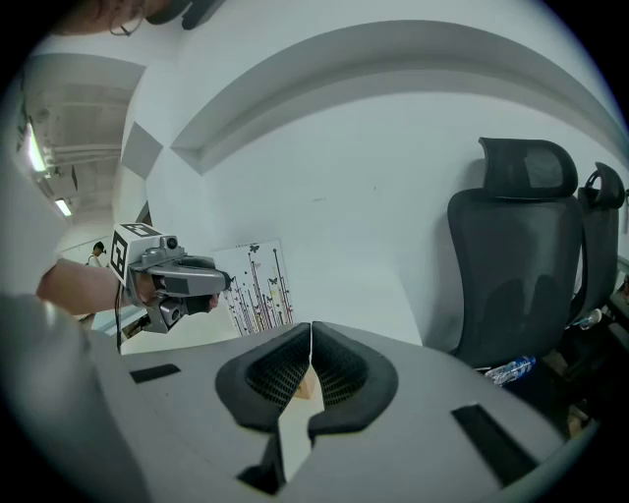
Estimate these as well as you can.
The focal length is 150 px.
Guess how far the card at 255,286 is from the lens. 6.1 in
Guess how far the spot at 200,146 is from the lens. 21.6 in
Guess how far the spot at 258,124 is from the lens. 17.5 in
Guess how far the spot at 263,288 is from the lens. 6.1 in
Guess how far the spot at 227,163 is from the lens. 21.1 in
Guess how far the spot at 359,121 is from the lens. 13.8 in
